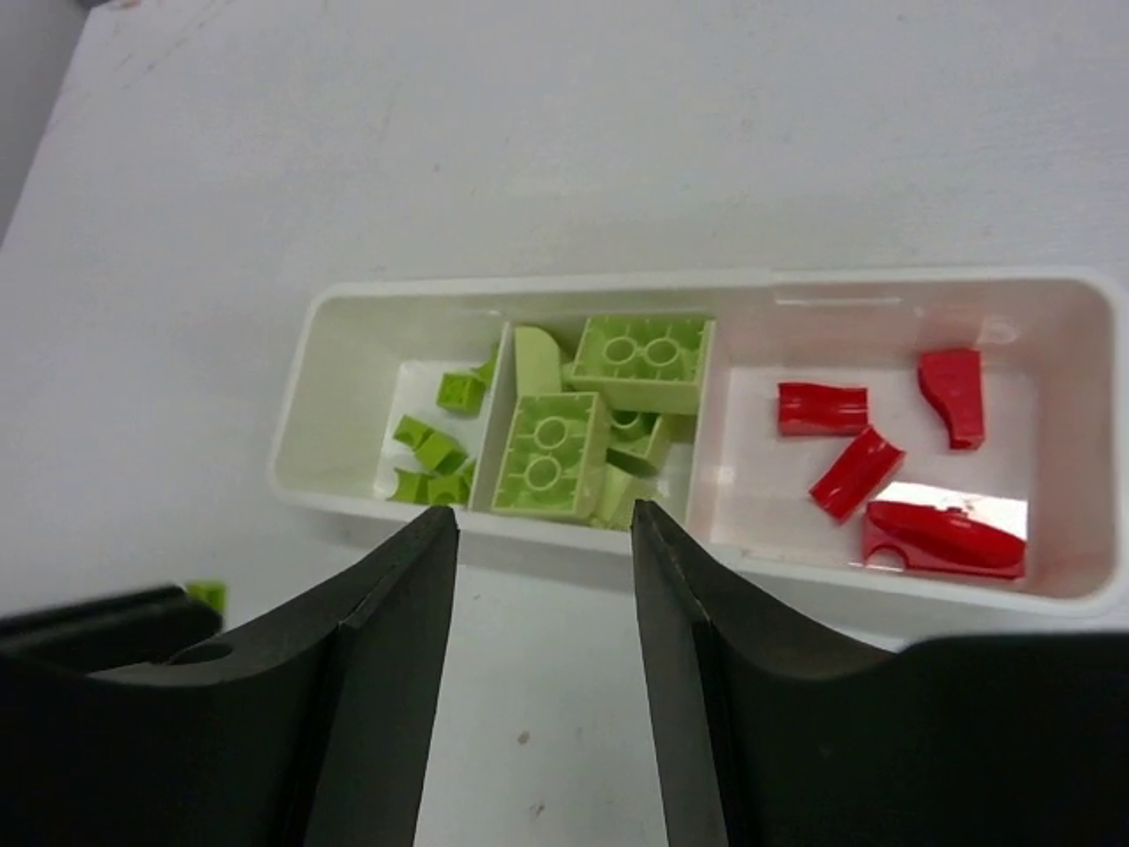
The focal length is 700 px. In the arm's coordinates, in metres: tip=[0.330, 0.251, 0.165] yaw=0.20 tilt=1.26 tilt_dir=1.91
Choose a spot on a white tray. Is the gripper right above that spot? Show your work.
White tray: at (1045, 477)
Where the gripper would land: (699, 594)
Gap right in the picture ≈ 0.121 m
Gap up in the picture ≈ 0.029 m
Picture right, in the arm's axes = (cos(yaw), sin(yaw)) = (cos(0.20), sin(0.20)) = (0.980, 0.199)
Picture up, in the arm's axes = (-sin(yaw), cos(yaw)) = (-0.199, 0.980)
Move = gap right * picture right + gap up * picture up = 0.121 * (0.980, 0.199) + 0.029 * (-0.199, 0.980) = (0.113, 0.052) m
Target = tip + move = (0.330, 0.251) + (0.113, 0.052) = (0.443, 0.303) m
Distance to move = sqrt(0.113^2 + 0.052^2) = 0.124 m
Lined up (within 0.02 m)? 0.124 >= 0.02, so no
